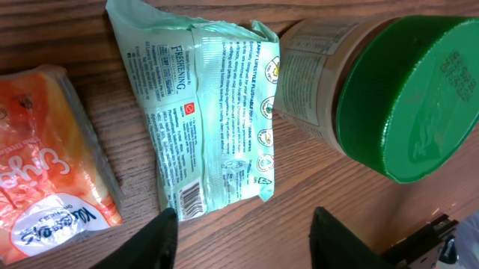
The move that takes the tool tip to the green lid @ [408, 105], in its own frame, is 5.9 cm to the right, 4.5 cm up and 0.9 cm forward.
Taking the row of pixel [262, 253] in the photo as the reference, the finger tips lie above it.
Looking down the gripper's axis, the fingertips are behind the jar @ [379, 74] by 1.5 cm.
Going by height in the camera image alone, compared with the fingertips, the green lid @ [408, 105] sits higher.
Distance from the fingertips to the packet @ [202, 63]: 6.7 cm.
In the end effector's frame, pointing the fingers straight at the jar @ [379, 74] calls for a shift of 5.0 cm to the right and 5.4 cm up.
